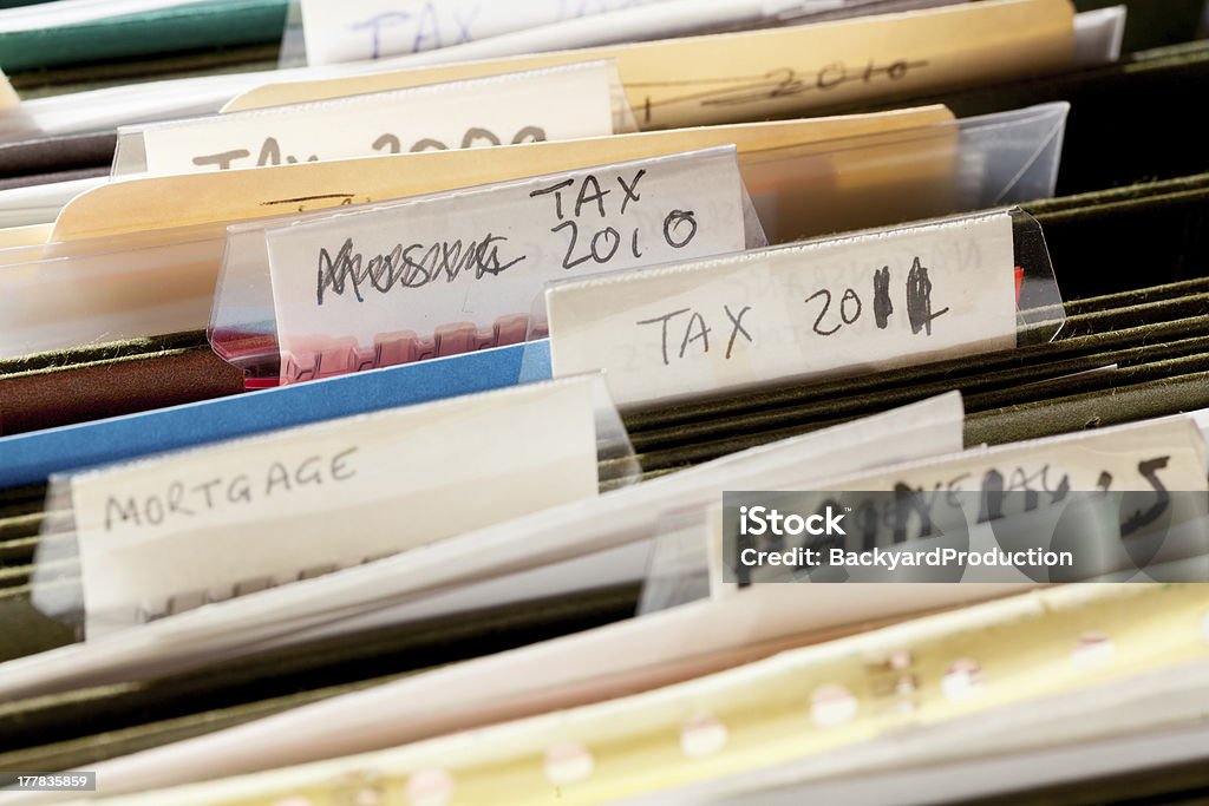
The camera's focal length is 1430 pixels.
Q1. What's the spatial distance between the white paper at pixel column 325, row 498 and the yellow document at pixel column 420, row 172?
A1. 1.6 inches

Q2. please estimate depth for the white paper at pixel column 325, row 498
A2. 5.4 inches

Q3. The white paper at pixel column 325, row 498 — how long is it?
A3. 2.0 inches

